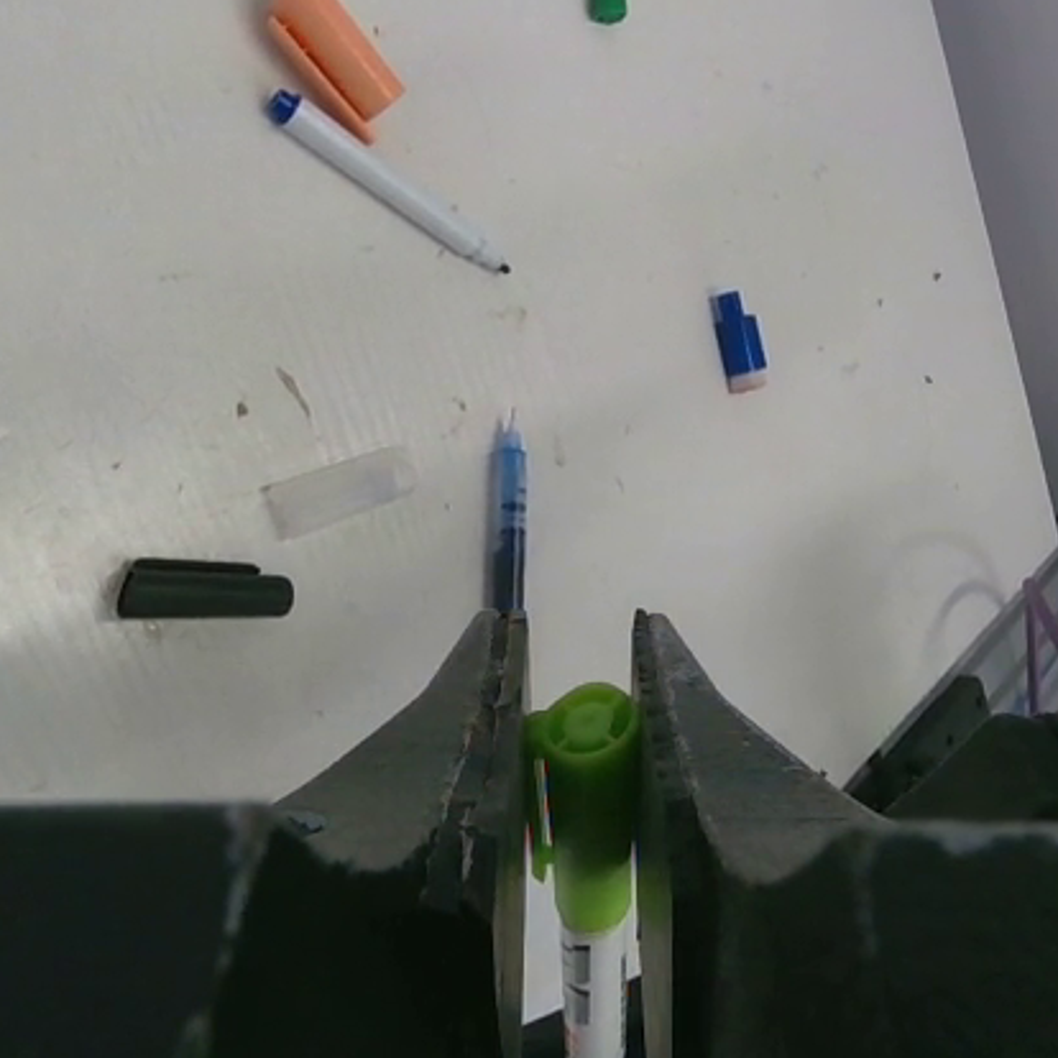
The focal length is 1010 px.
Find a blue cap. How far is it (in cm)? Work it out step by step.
Position in the image: (734, 328)
Edges: (729, 291), (747, 373)
Apparent span = √((747 - 729)² + (373 - 291)²) = 84 px
Real span ≈ 3.4 cm
Depth = focal length × real span / apparent span = 1010 × 3.4 / 84 = 40.9 cm
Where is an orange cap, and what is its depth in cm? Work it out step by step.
Position in the image: (315, 31)
Edges: (303, 79), (364, 33)
Apparent span = √((364 - 303)² + (79 - 33)²) = 76 px
Real span ≈ 2.1 cm
Depth = focal length × real span / apparent span = 1010 × 2.1 / 76 = 27.9 cm
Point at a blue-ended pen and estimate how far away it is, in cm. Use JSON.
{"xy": [509, 530], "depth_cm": 31.2}
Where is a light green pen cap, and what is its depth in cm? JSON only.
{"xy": [581, 742], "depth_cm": 12.0}
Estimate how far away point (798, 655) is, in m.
0.425
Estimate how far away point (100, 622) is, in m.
0.230
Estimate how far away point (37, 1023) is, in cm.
3.0
